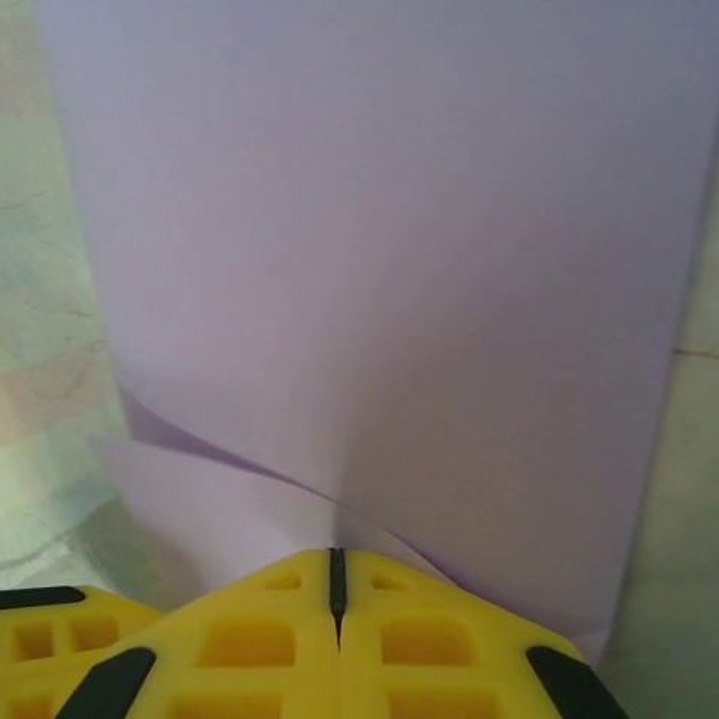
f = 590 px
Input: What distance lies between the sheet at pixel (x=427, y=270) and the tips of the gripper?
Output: 5.3 centimeters
